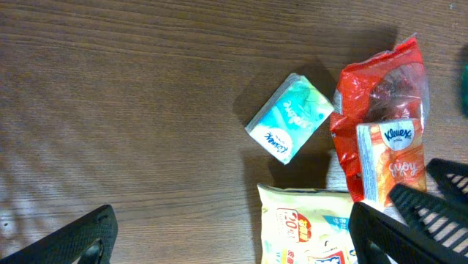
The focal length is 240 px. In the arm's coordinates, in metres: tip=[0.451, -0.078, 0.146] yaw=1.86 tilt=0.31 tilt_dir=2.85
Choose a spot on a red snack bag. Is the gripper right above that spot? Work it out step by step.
Red snack bag: at (382, 89)
Going straight down, the gripper lands at: (208, 135)
Offset right in the picture: about 0.156 m
Offset up in the picture: about 0.050 m
Picture right, in the arm's axes = (cos(yaw), sin(yaw)) = (cos(1.86), sin(1.86)) = (-0.285, 0.958)
Picture up, in the arm's axes = (-sin(yaw), cos(yaw)) = (-0.958, -0.285)
Move = offset right * picture right + offset up * picture up = 0.156 * (-0.285, 0.958) + 0.050 * (-0.958, -0.285) = (-0.092, 0.135) m
New position = tip + move = (0.451, -0.078) + (-0.092, 0.135) = (0.359, 0.057) m
Length of the move = sqrt((-0.092)^2 + 0.135^2) = 0.163 m
Lined up (within 0.02 m)? 0.163 >= 0.02, so no
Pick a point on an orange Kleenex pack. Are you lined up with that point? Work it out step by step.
Orange Kleenex pack: at (390, 138)
Going straight down, the gripper lands at: (208, 135)
Offset right in the picture: about 0.155 m
Offset up in the picture: about 0.007 m
Picture right, in the arm's axes = (cos(yaw), sin(yaw)) = (cos(1.86), sin(1.86)) = (-0.285, 0.958)
Picture up, in the arm's axes = (-sin(yaw), cos(yaw)) = (-0.958, -0.285)
Move = offset right * picture right + offset up * picture up = 0.155 * (-0.285, 0.958) + 0.007 * (-0.958, -0.285) = (-0.051, 0.146) m
New position = tip + move = (0.451, -0.078) + (-0.051, 0.146) = (0.400, 0.068) m
Length of the move = sqrt((-0.051)^2 + 0.146^2) = 0.155 m
Lined up (within 0.02 m)? 0.155 >= 0.02, so no
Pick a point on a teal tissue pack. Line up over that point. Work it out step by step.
Teal tissue pack: at (296, 110)
Going straight down, the gripper lands at: (208, 135)
Offset right in the picture: about 0.082 m
Offset up in the picture: about 0.029 m
Picture right, in the arm's axes = (cos(yaw), sin(yaw)) = (cos(1.86), sin(1.86)) = (-0.285, 0.958)
Picture up, in the arm's axes = (-sin(yaw), cos(yaw)) = (-0.958, -0.285)
Move = offset right * picture right + offset up * picture up = 0.082 * (-0.285, 0.958) + 0.029 * (-0.958, -0.285) = (-0.051, 0.070) m
New position = tip + move = (0.451, -0.078) + (-0.051, 0.070) = (0.400, -0.008) m
Length of the move = sqrt((-0.051)^2 + 0.070^2) = 0.087 m
Already lined up (within 0.02 m)? 0.087 >= 0.02, so no
